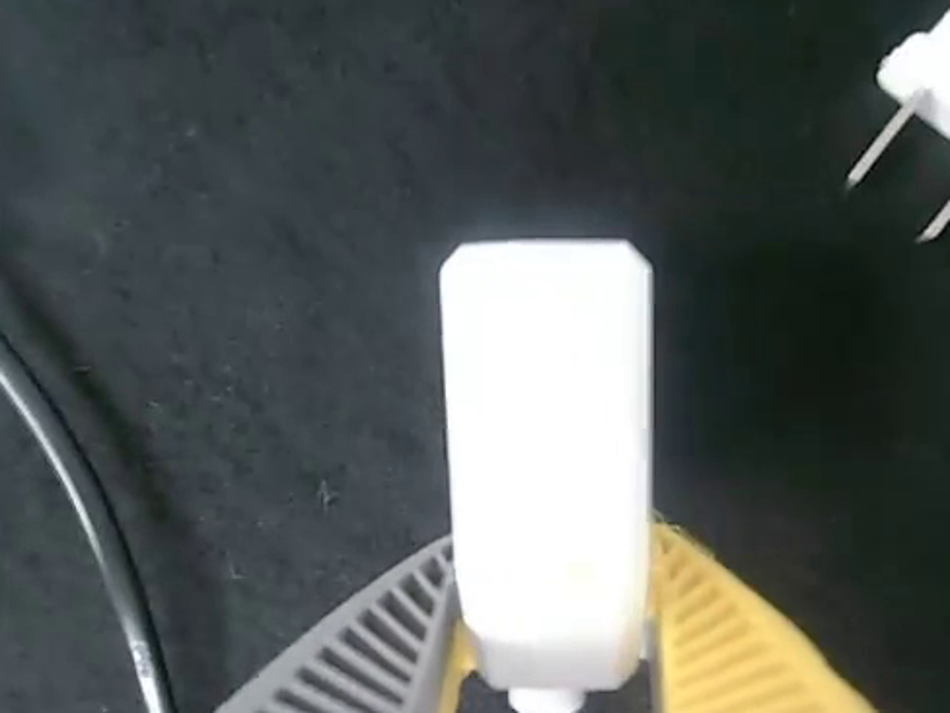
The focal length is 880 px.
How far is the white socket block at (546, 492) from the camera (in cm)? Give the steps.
Real span ≈ 5.6 cm
Edges: (546, 242), (546, 688)
Apparent span = 688 − 242 = 446 px
Depth = focal length × real span ÷ apparent span = 880 × 5.6 ÷ 446 = 11.0 cm
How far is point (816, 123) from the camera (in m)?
0.132
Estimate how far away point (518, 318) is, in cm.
10.3
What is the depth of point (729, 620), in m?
0.108
